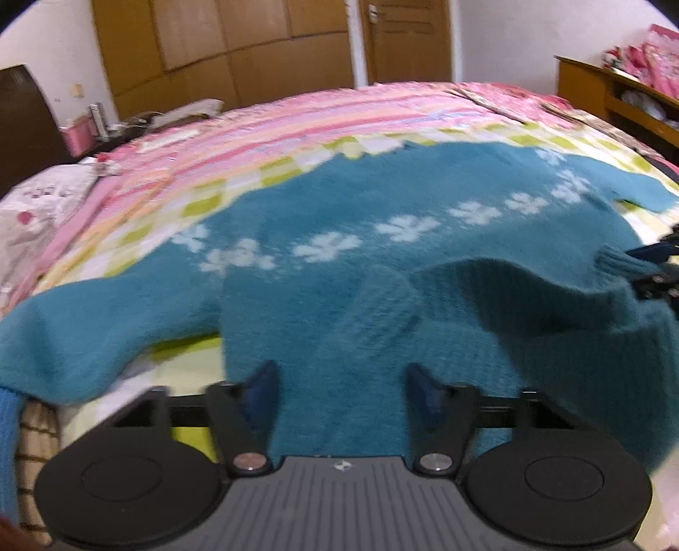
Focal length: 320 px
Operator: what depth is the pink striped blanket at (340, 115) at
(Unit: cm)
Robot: 67.3
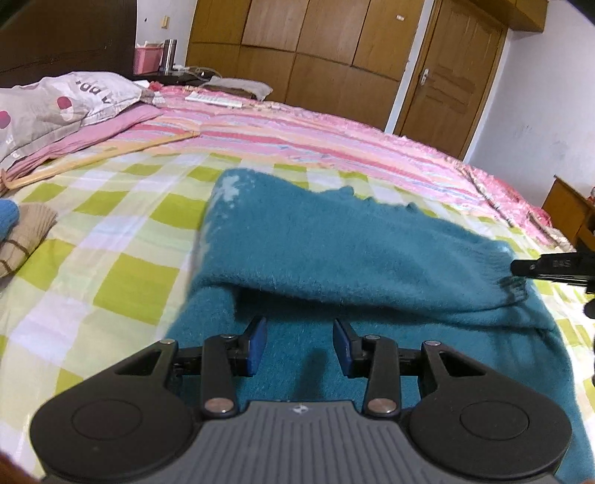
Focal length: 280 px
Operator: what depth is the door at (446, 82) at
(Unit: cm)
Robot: 209.8
